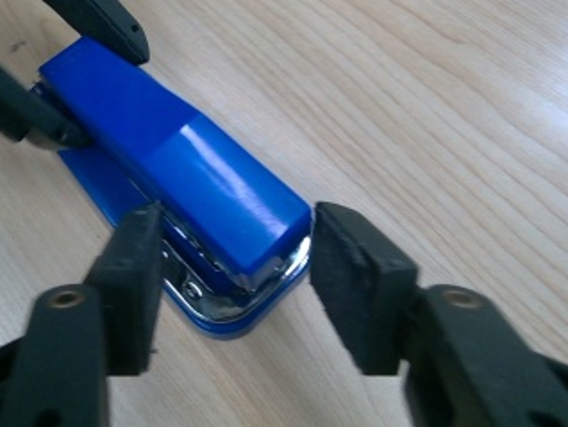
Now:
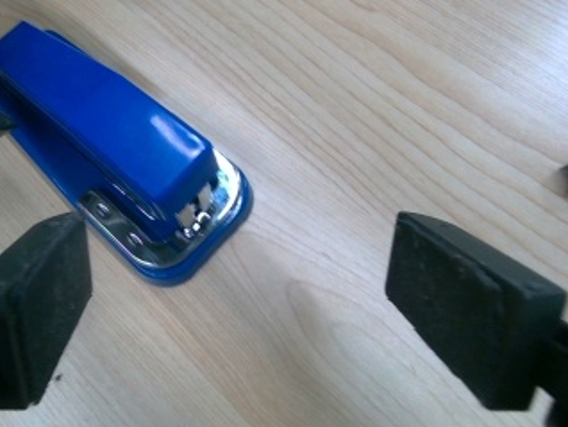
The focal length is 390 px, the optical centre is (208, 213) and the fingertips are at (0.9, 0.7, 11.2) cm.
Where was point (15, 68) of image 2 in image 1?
[77, 92]
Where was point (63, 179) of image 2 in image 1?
[113, 210]
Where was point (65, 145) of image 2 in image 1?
[121, 176]
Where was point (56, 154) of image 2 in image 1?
[109, 182]
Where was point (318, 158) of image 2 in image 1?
[395, 206]
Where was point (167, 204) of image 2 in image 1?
[253, 273]
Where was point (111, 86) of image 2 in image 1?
[191, 127]
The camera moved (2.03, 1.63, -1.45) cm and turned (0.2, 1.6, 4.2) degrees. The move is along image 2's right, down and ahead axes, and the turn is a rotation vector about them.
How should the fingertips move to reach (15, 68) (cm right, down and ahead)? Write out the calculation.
Same point in image 1: (77, 92)
Lens distortion: small
With the camera's turn undone = (77, 92) rotated by (-0.2, -1.6, -4.2) degrees = (56, 103)
Disparity in x = 56 - 15 = 41 px
Pixels from centre = 56 - 208 = -152 px
Depth = (focal length * move right - pixels from centre * move ahead) / disparity = (390 * 2.03 - (-152) * (-1.45)) / 41 = (791.7 - 220.4) / 41 = 571.3 / 41 = 13.9 cm
Right of the camera = (x - centre x) * depth / focal length = (15 - 208) * 13.9 / 390 = -6.9 cm
Down from the camera = (y - centre y) * depth / focal length = (68 - 213) * 13.9 / 390 = -5.2 cm
Offset = (right, down, depth) - fingertips = (-6.9, -5.2, 13.9) - (0.9, 0.7, 11.2) = (-7.8, -5.9, 2.7) cm
Between the fingers? no
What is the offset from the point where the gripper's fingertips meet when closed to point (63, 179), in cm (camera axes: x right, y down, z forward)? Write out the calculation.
Same point in image 1: (113, 210)
Lens distortion: small
With the camera's turn undone = (113, 210) rotated by (-0.2, -1.6, -4.2) degrees = (101, 219)
Disparity in y = 219 - 179 = 40 px
Pixels from centre = 219 - 213 = 6 px
Depth = (focal length * move down - pixels from centre * move ahead) / disparity = (390 * 1.63 - 6 * (-1.45)) / 40 = (635.7 - (-8.7)) / 40 = 644.4 / 40 = 16.1 cm
Right of the camera = (x - centre x) * depth / focal length = (63 - 208) * 16.1 / 390 = -6.0 cm
Down from the camera = (y - centre y) * depth / focal length = (179 - 213) * 16.1 / 390 = -1.4 cm
Offset = (right, down, depth) - fingertips = (-6.0, -1.4, 16.1) - (0.9, 0.7, 11.2) = (-6.9, -2.1, 4.9) cm
Between the fingers? no
